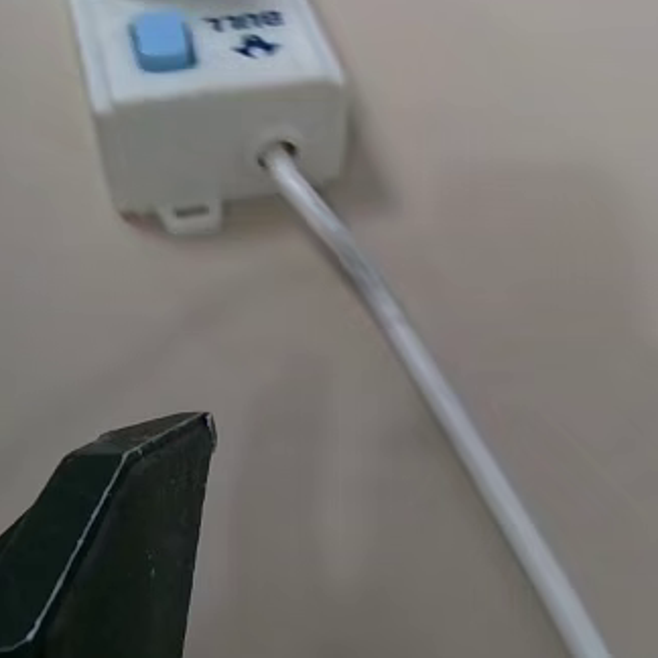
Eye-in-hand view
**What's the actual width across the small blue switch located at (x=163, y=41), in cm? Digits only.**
1.3

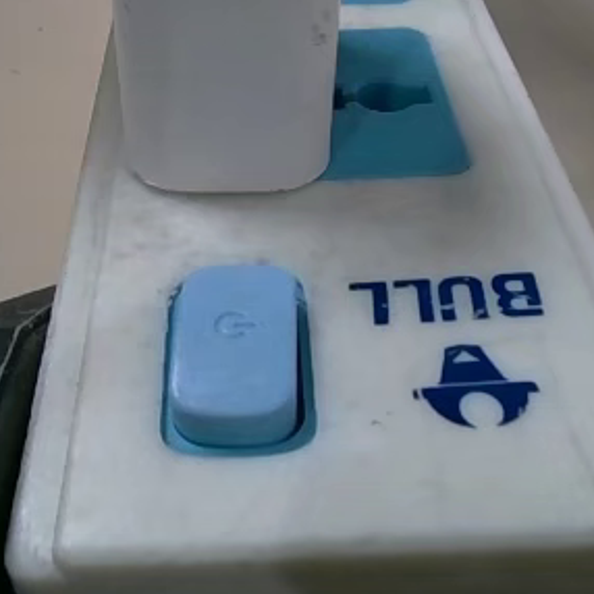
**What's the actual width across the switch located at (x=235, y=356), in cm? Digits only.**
1.1

